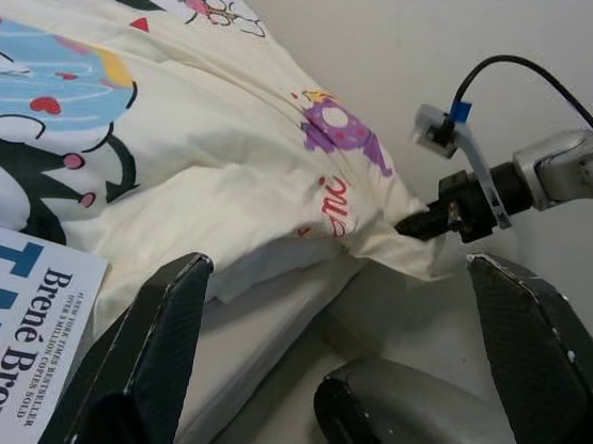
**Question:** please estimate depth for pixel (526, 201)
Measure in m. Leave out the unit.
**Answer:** 0.369

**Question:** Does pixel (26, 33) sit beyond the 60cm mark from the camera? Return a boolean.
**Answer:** False

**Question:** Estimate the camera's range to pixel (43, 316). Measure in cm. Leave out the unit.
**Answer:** 19.7

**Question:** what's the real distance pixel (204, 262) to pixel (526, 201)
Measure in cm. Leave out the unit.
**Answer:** 34.3

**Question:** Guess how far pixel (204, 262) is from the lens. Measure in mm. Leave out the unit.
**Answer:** 107

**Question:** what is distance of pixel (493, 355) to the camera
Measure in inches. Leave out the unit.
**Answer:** 3.8

